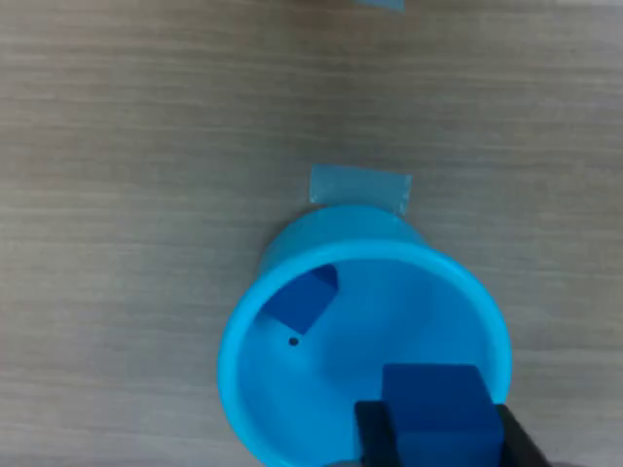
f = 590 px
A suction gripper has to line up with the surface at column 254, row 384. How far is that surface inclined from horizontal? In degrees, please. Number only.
88
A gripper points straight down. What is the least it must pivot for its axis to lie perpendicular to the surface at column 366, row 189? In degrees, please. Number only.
2
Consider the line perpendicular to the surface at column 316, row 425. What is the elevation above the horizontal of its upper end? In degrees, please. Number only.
1
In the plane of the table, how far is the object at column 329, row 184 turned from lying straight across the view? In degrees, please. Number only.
8
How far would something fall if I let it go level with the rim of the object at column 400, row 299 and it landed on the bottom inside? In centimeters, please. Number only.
6.8
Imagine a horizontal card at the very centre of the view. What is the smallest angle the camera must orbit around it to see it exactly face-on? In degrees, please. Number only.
19
